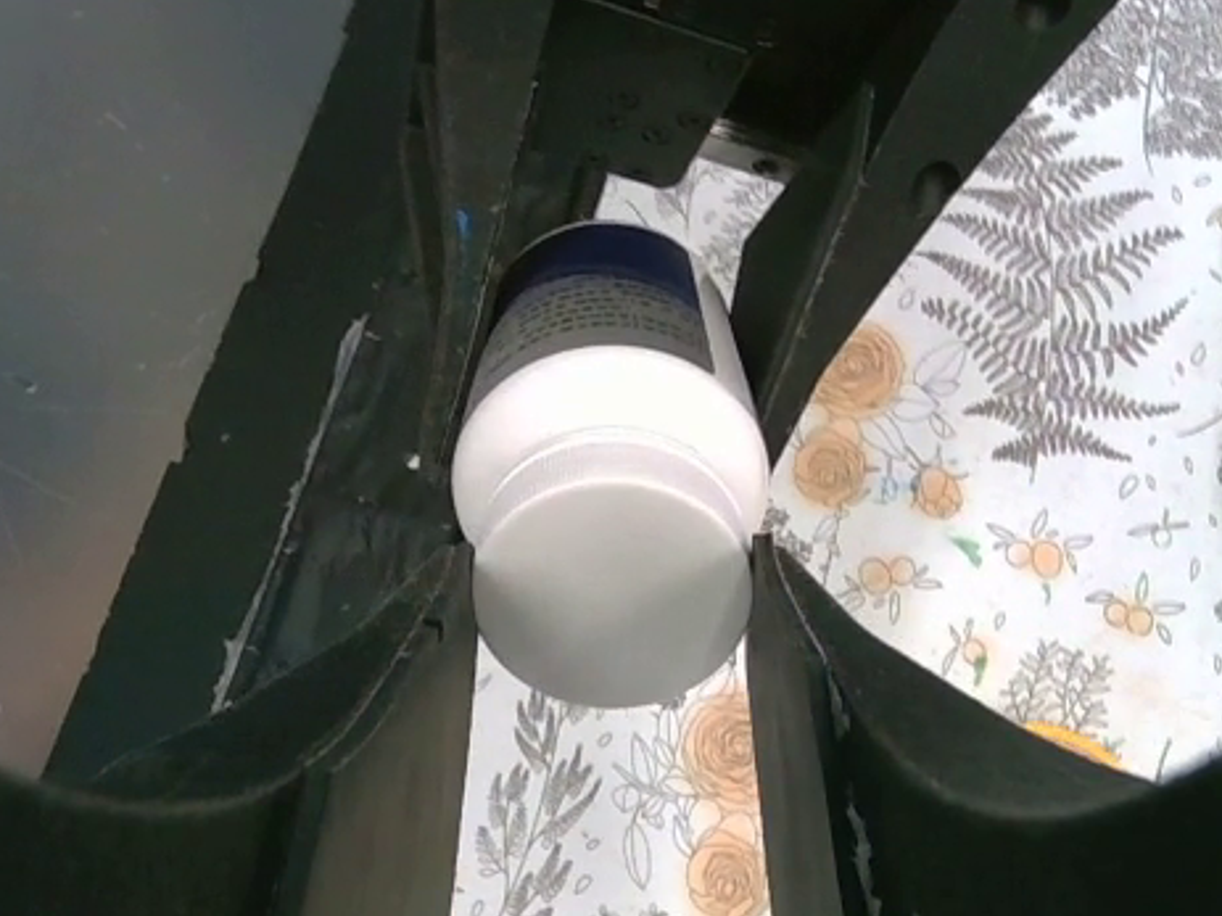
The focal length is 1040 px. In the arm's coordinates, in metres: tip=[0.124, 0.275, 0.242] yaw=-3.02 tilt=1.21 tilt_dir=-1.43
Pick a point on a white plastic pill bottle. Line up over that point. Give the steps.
White plastic pill bottle: at (611, 476)
Going straight down, the gripper lands at: (616, 569)
Error right in the picture: about 0.000 m
Error up in the picture: about 0.008 m
Picture right, in the arm's axes = (cos(yaw), sin(yaw)) = (cos(-3.02), sin(-3.02)) = (-0.993, -0.121)
Picture up, in the arm's axes = (-sin(yaw), cos(yaw)) = (0.121, -0.993)
Move = error right * picture right + error up * picture up = 0.000 * (-0.993, -0.121) + 0.008 * (0.121, -0.993) = (0.001, -0.008) m
Target = tip + move = (0.124, 0.275) + (0.001, -0.008) = (0.125, 0.267) m
Distance to move = sqrt(0.001^2 + (-0.008)^2) = 0.008 m
Already lined up (within 0.02 m)? 0.008 < 0.02, so yes
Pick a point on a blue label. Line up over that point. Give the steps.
Blue label: at (616, 252)
Going straight down, the gripper lands at: (616, 569)
Error right in the picture: about -0.003 m
Error up in the picture: about 0.061 m
Picture right, in the arm's axes = (cos(yaw), sin(yaw)) = (cos(-3.02), sin(-3.02)) = (-0.993, -0.121)
Picture up, in the arm's axes = (-sin(yaw), cos(yaw)) = (0.121, -0.993)
Move = error right * picture right + error up * picture up = -0.003 * (-0.993, -0.121) + 0.061 * (0.121, -0.993) = (0.010, -0.060) m
Target = tip + move = (0.124, 0.275) + (0.010, -0.060) = (0.134, 0.215) m
Distance to move = sqrt(0.010^2 + (-0.060)^2) = 0.061 m
Already lined up (within 0.02 m)? 0.061 >= 0.02, so no
